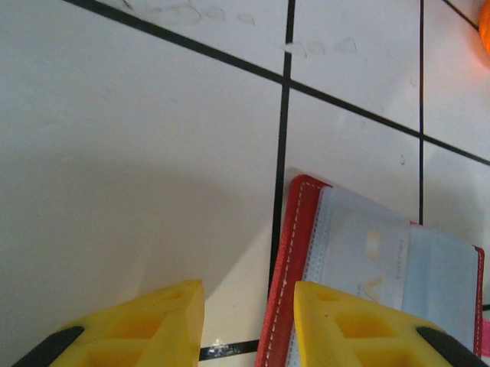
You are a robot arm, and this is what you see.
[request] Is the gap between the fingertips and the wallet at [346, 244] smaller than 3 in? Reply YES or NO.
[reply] YES.
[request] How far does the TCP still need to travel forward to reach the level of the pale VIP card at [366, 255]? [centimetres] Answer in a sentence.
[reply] The forward distance from the fingertips along the gripper's pointing direction to the pale VIP card at [366, 255] is 3.4 cm.
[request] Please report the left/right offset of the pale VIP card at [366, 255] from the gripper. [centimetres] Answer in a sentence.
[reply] Laterally, the pale VIP card at [366, 255] lies away from the gripper tips by 5.1 cm to the right.
